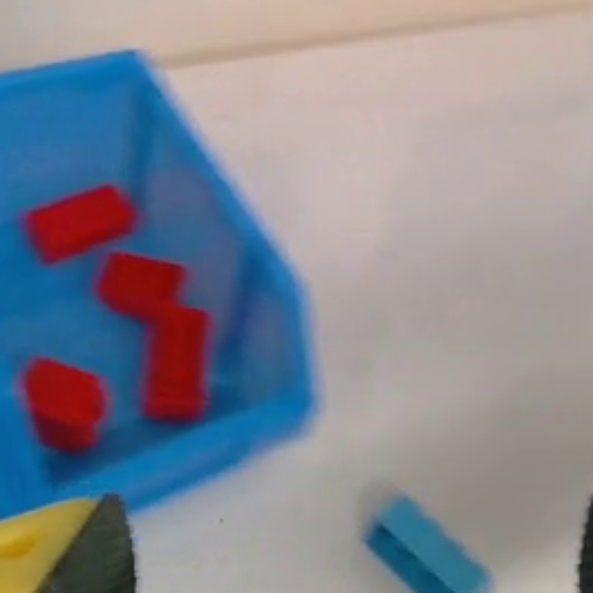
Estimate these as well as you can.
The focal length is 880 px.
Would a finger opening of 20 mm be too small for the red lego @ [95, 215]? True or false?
true
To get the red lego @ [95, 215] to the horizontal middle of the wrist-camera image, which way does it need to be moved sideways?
right
